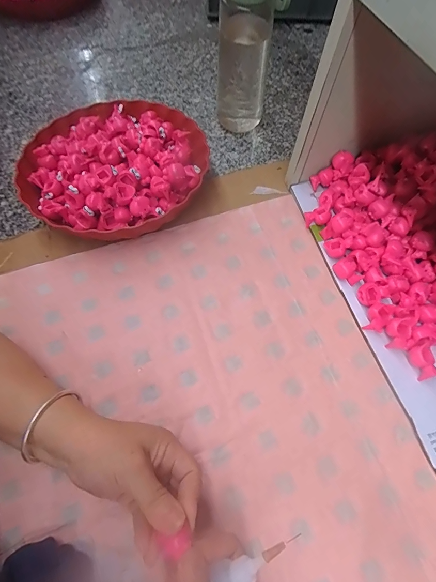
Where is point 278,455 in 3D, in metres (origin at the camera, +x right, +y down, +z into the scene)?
(0.058, 0.157, 0.297)

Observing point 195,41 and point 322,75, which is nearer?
point 322,75

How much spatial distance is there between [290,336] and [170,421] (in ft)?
0.505

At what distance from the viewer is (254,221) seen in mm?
407

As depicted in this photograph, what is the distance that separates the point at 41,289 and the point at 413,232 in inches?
16.97

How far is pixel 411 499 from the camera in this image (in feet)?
0.917

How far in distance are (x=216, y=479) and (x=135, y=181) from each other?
1.059 feet

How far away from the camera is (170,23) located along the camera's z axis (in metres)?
0.585

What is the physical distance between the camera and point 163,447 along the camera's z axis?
249mm

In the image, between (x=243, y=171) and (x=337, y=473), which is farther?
(x=243, y=171)

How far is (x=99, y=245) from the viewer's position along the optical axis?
0.380m

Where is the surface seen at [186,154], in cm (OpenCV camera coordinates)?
(-4.3, -18.3, 41.7)

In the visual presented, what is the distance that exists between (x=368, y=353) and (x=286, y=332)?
3.56 inches

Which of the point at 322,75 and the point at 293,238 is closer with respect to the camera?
the point at 322,75

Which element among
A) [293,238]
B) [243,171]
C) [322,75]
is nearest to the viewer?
[322,75]

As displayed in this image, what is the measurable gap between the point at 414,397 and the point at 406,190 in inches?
9.06

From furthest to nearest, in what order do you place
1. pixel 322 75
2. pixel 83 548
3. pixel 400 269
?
pixel 400 269
pixel 322 75
pixel 83 548

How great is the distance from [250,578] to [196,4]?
866mm

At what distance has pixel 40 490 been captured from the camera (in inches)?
11.09

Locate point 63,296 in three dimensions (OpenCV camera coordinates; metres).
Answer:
(-0.178, 0.007, 0.357)

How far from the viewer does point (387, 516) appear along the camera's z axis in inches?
10.79

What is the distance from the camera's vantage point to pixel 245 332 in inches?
13.59

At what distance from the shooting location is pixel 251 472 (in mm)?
290
